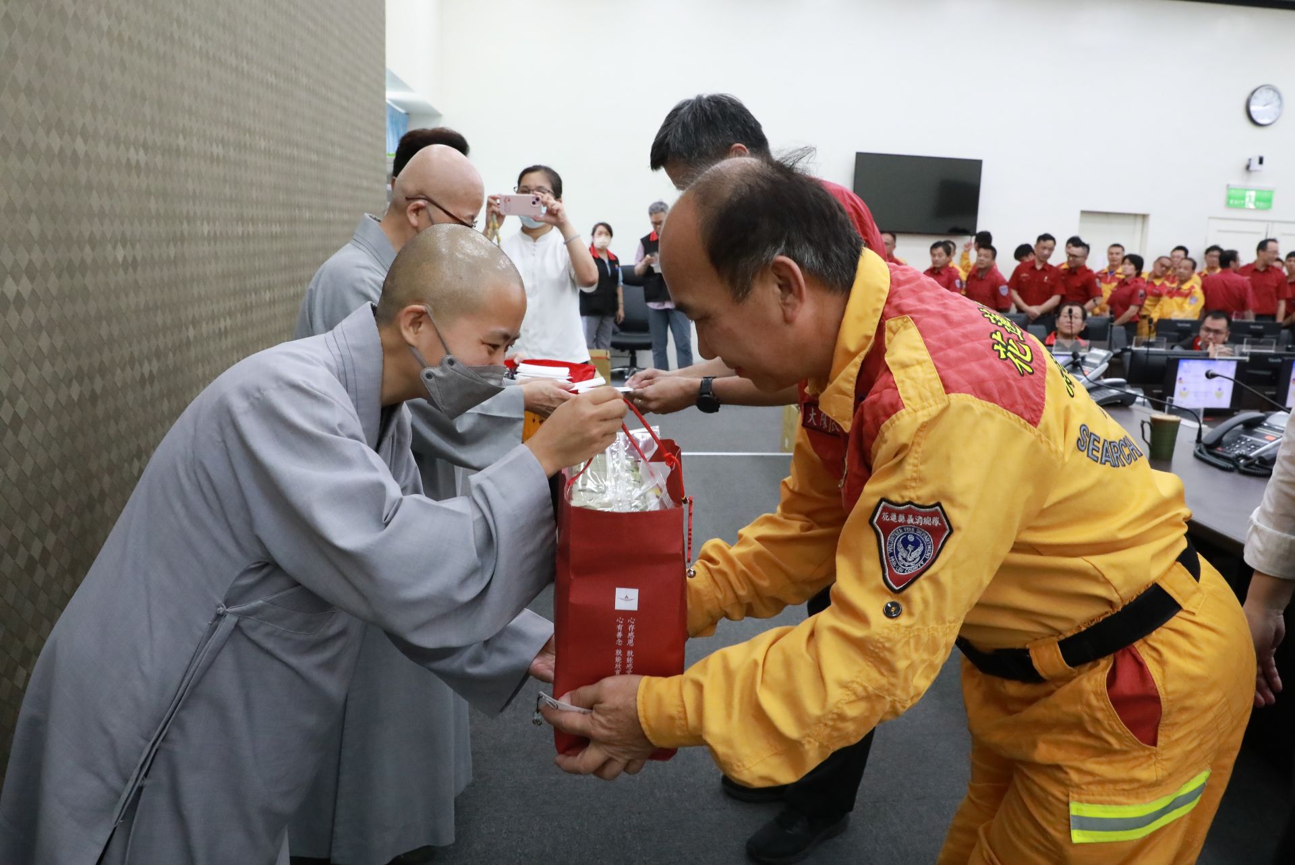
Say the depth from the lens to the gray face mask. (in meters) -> 1.45 metres or so.
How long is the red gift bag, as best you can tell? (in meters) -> My estimate is 0.41 metres.
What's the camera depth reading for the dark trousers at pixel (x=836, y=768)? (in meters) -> Close to 2.09 metres.
